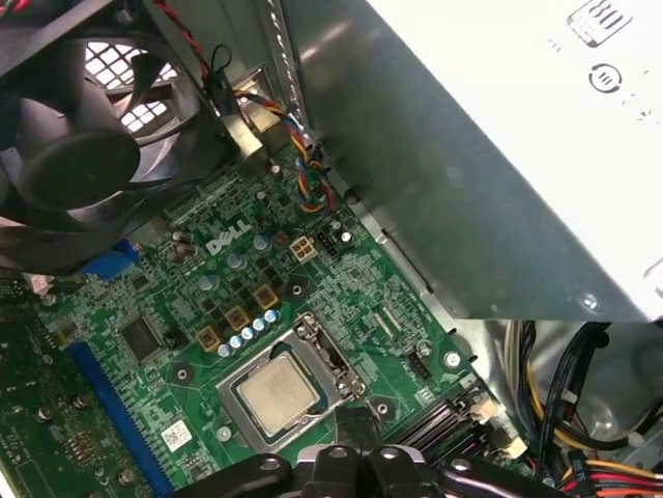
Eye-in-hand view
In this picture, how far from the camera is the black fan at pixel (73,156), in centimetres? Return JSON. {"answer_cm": 12.3}
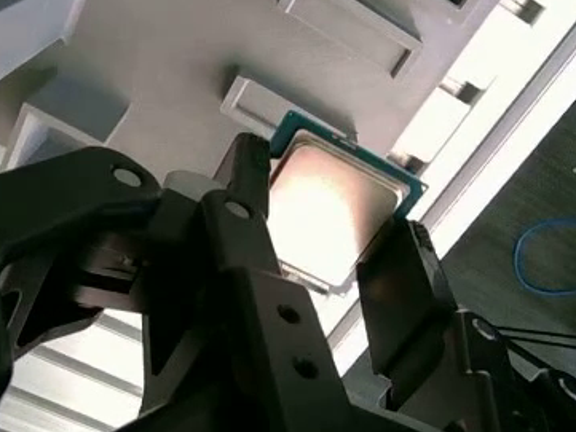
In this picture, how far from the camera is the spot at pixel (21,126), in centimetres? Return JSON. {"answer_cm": 23.9}
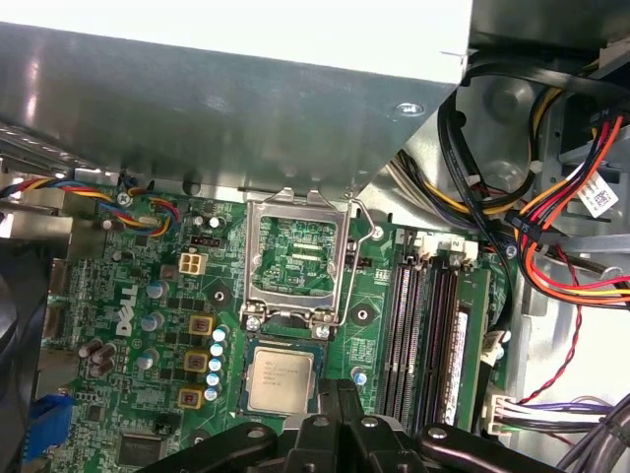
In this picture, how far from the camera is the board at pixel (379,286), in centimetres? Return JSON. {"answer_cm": 20.6}
